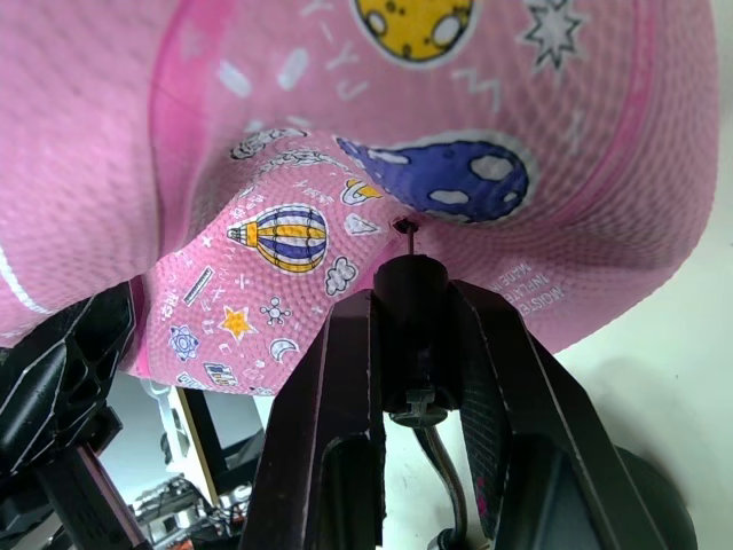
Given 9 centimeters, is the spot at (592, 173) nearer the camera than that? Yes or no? yes
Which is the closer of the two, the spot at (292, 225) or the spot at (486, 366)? the spot at (486, 366)
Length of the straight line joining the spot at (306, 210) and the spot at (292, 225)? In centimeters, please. 0.6 centimeters
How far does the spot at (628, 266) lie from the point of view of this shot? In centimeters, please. 9.0 centimeters
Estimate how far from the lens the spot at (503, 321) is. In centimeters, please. 7.5 centimeters
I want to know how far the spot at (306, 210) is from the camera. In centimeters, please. 12.1 centimeters
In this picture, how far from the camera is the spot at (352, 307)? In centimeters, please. 8.5 centimeters
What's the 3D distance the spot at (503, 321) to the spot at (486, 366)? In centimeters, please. 1.0 centimeters
